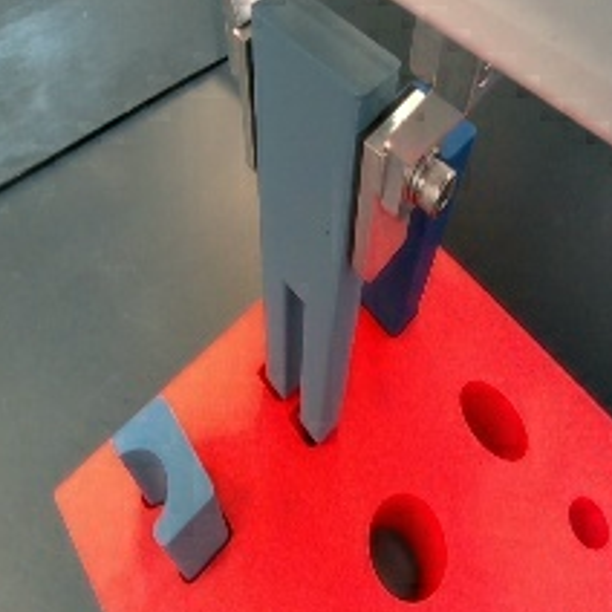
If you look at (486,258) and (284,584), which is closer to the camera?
(284,584)

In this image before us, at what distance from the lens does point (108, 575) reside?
0.198 metres

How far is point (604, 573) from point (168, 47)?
42.3 centimetres

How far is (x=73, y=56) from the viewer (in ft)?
1.205

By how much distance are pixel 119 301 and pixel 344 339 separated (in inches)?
8.03

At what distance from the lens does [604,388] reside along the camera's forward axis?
28.4cm

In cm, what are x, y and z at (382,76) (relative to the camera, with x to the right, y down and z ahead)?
(1.8, -4.1, 10.6)

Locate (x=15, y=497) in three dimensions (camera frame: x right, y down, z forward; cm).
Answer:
(-16.6, 8.3, 25.7)

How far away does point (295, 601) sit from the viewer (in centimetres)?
19.7

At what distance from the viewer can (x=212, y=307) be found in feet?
1.036

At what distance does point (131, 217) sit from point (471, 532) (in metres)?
0.283

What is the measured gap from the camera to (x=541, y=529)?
21.4cm

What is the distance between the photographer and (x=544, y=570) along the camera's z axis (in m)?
0.206

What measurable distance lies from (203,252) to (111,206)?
0.084 m

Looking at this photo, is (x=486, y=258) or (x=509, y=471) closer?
(x=509, y=471)

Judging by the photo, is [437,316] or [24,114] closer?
[437,316]

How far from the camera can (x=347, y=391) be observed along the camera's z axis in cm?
23.9

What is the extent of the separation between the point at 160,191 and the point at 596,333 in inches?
12.53

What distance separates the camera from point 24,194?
0.352 meters

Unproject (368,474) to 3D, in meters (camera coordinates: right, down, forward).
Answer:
(0.030, 0.061, 0.221)

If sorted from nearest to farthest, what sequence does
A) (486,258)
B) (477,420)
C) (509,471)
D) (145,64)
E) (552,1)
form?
1. (552,1)
2. (509,471)
3. (477,420)
4. (486,258)
5. (145,64)

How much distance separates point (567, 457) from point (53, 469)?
0.283m

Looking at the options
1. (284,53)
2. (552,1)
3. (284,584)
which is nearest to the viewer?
(552,1)
